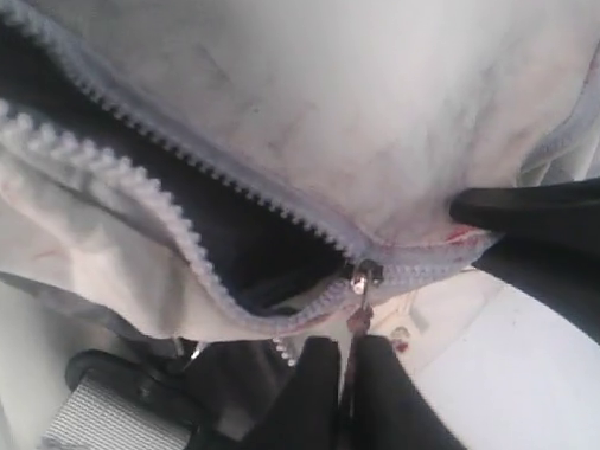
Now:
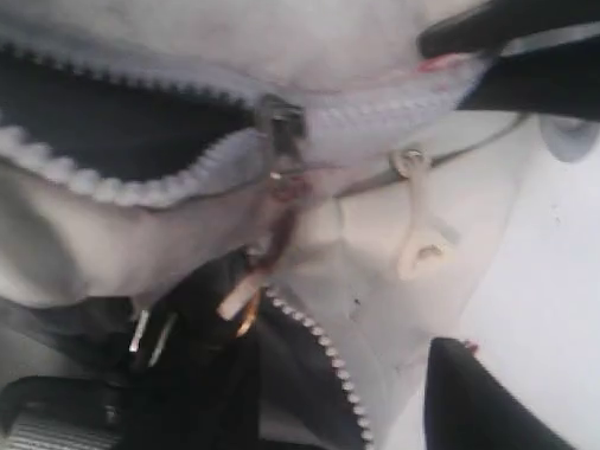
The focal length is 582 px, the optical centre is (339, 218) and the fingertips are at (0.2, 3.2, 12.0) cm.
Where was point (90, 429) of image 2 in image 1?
[126, 398]
